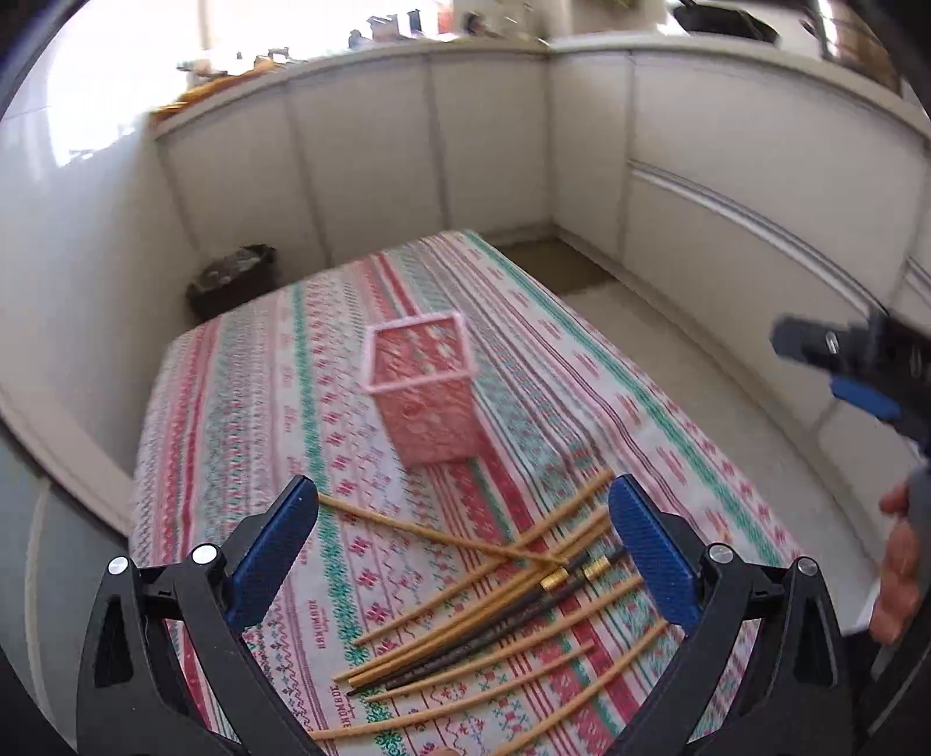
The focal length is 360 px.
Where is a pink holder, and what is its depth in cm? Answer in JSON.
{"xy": [428, 390], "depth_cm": 26.1}
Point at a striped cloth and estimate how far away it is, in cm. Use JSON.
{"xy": [245, 442], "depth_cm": 33.3}
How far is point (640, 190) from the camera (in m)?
0.766
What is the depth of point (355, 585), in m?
0.229
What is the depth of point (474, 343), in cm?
41.8
